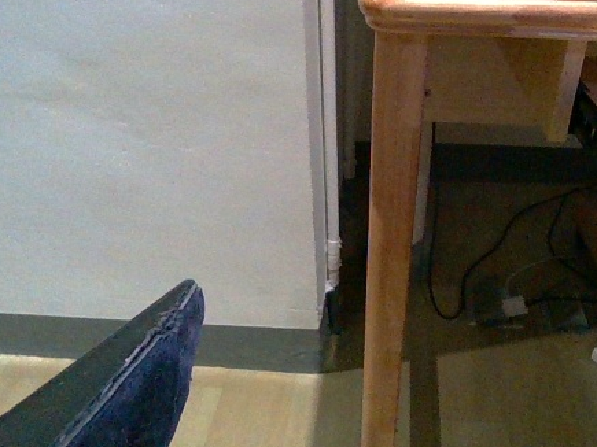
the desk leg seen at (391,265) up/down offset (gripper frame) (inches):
8.9 down
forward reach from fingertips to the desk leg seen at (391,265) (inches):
11.9
